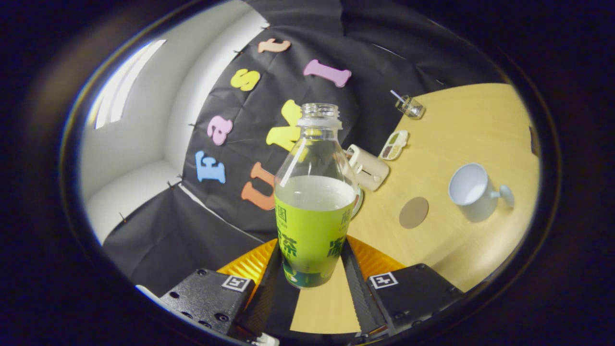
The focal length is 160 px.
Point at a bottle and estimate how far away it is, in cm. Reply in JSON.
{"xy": [314, 186], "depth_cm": 9.3}
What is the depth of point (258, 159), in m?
0.931
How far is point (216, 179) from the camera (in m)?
1.004
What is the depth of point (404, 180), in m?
0.472
